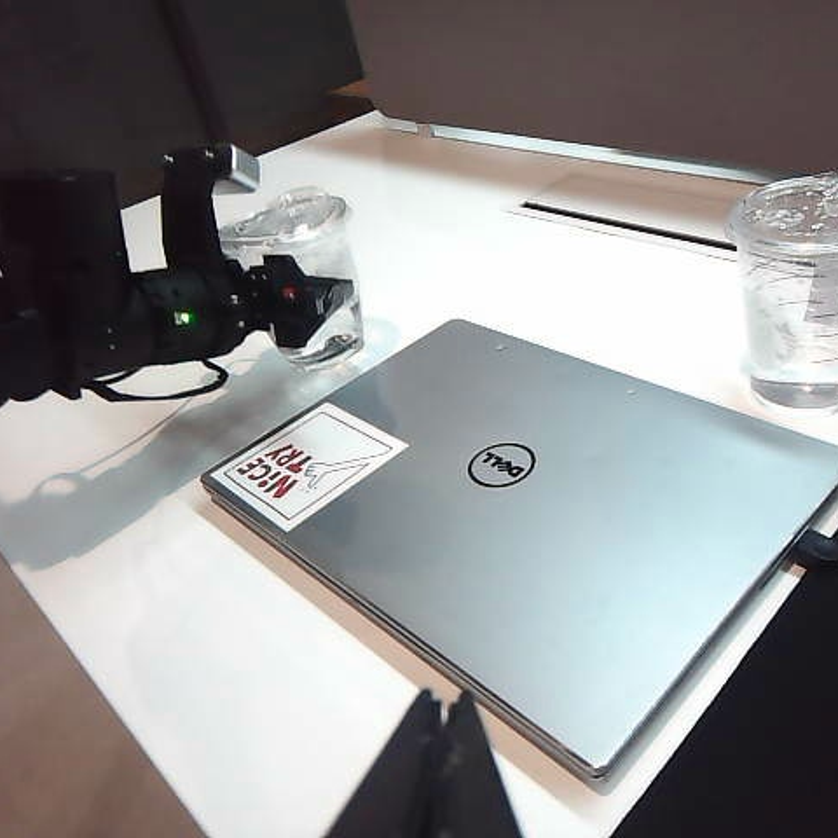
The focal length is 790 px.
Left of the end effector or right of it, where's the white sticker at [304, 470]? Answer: Left.
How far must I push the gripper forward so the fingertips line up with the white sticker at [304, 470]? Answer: 13 in.
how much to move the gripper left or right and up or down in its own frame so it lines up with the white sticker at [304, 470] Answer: Left by 5 in, down by 8 in.
